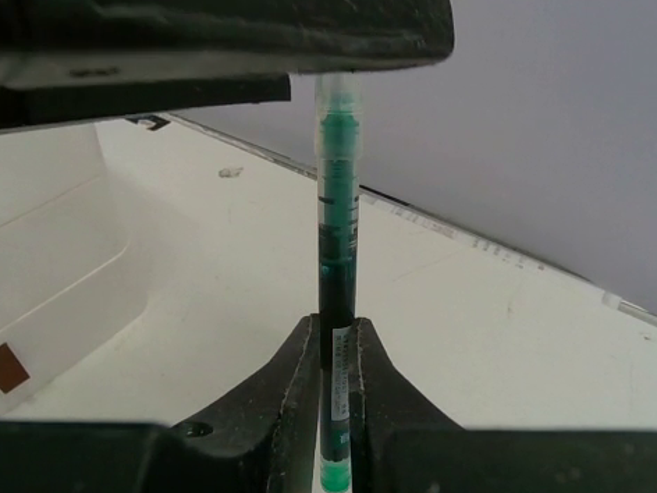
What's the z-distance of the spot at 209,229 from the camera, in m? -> Looks like 0.619 meters.
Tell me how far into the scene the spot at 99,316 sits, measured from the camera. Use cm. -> Maybe 47.6 centimeters.
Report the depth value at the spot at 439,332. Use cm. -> The spot at 439,332 sits about 50.9 centimeters away.
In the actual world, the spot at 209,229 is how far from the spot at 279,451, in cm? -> About 55.4 centimeters, straight-line.
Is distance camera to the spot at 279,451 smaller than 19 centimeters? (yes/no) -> yes
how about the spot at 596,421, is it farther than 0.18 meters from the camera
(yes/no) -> yes
